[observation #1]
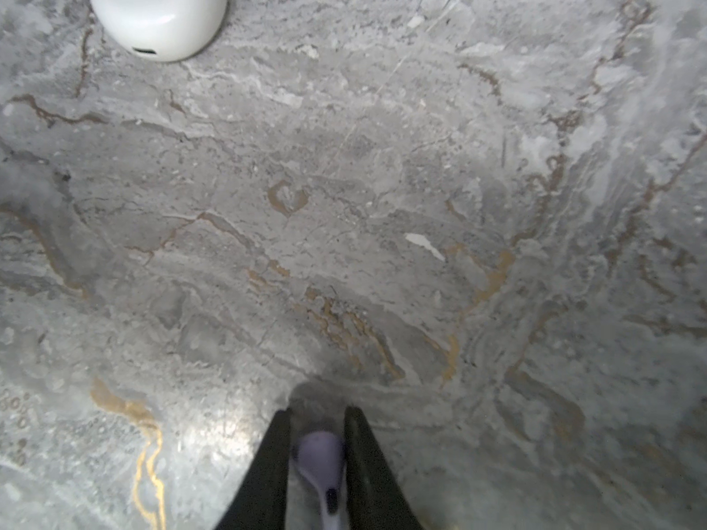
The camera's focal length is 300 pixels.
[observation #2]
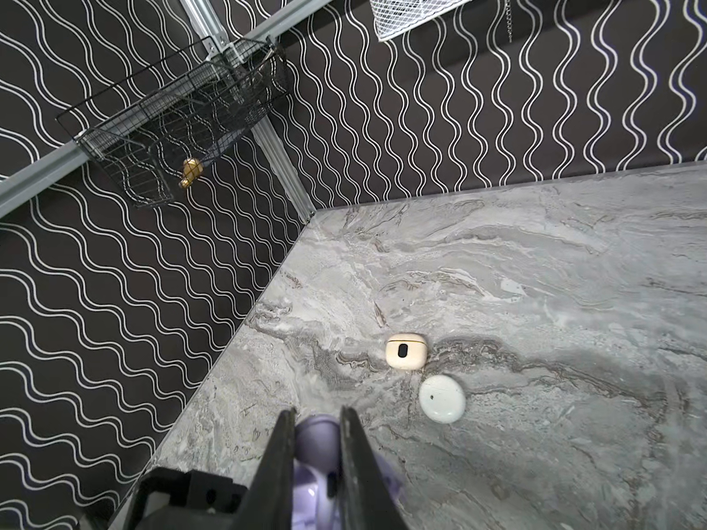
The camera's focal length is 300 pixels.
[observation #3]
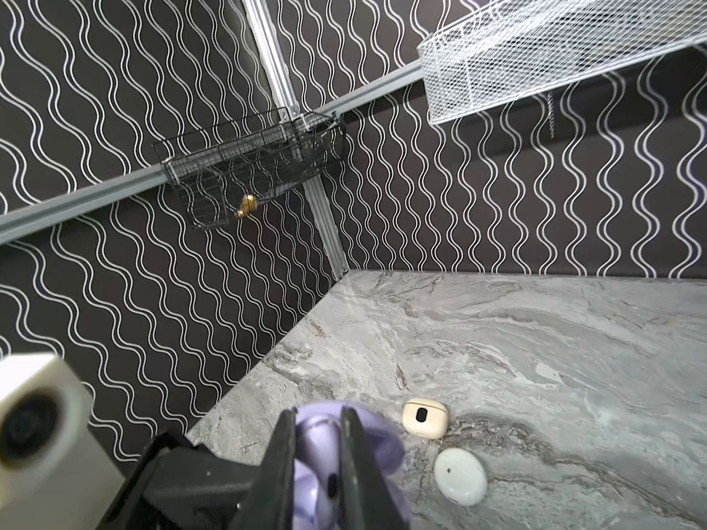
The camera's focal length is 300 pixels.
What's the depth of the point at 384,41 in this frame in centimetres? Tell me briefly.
Estimated at 57.9 centimetres.

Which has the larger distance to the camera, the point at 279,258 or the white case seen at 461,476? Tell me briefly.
the point at 279,258

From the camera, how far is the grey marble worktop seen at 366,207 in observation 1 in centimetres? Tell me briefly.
I'd say 10.5 centimetres.

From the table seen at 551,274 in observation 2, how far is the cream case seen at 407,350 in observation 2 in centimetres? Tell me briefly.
That's roughly 21.5 centimetres.

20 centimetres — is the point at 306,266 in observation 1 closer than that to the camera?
yes

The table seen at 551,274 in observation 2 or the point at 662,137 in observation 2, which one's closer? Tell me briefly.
I'd say the table seen at 551,274 in observation 2.

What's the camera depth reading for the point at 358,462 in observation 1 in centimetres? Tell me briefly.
I'd estimate 7.4 centimetres.

